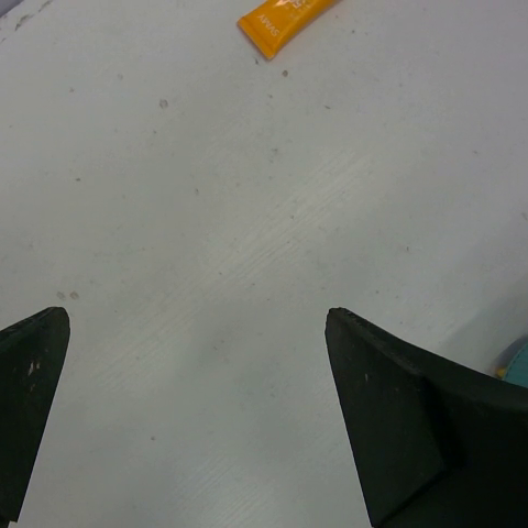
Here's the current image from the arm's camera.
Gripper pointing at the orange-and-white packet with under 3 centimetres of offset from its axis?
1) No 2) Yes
1

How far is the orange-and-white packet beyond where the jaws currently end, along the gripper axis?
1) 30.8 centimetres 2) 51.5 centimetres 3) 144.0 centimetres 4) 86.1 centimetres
1

